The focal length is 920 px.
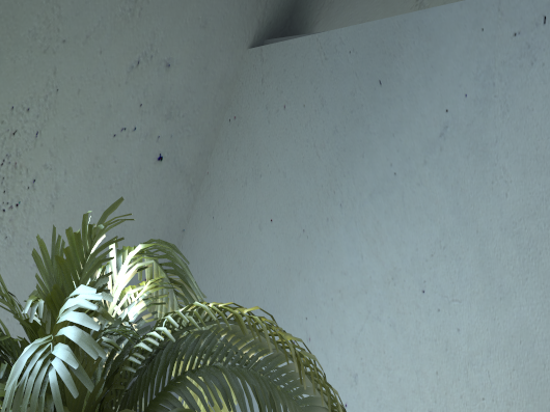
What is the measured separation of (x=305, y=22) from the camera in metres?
2.64

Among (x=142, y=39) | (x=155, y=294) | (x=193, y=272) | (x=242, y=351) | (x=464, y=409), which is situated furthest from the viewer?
(x=193, y=272)

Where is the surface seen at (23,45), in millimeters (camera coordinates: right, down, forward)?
(-597, -381, 2185)

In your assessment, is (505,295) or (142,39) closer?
(505,295)

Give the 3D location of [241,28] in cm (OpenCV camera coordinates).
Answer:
(-10, -49, 259)

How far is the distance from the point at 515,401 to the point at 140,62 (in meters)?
1.26

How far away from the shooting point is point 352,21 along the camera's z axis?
2.51m

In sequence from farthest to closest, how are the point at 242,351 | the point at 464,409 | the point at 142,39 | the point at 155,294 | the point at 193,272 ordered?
1. the point at 193,272
2. the point at 142,39
3. the point at 464,409
4. the point at 155,294
5. the point at 242,351

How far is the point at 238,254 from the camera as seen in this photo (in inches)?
110

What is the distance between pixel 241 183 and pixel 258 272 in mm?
270

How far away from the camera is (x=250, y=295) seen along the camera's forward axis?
277cm

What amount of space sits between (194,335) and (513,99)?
895 millimetres

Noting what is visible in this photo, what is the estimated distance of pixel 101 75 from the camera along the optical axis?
2384 millimetres

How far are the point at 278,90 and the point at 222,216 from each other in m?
0.46

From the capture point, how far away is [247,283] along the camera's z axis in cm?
277

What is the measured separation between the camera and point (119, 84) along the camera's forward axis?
244 centimetres

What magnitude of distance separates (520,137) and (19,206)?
1.31 metres

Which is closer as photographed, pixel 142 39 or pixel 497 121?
pixel 497 121

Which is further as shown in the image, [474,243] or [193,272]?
[193,272]

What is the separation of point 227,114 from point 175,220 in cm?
40

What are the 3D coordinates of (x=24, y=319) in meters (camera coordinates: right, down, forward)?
(-0.45, 0.20, 1.62)

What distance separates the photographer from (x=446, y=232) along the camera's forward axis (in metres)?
2.19

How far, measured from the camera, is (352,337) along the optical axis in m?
2.46
